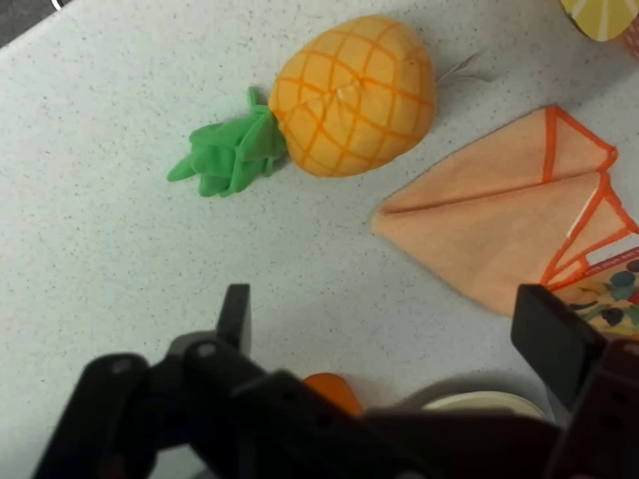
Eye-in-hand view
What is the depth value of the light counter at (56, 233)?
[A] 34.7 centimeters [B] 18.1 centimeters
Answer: A
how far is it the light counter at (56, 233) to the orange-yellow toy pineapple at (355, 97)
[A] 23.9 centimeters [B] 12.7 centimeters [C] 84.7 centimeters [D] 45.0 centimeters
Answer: A
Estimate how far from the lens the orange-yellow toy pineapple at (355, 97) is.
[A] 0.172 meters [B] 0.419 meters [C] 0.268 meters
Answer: C
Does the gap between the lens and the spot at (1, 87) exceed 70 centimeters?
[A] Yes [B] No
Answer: B
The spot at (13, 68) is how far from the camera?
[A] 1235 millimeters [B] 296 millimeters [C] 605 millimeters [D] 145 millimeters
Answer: B
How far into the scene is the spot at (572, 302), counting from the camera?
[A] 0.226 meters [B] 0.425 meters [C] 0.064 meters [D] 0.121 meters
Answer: B
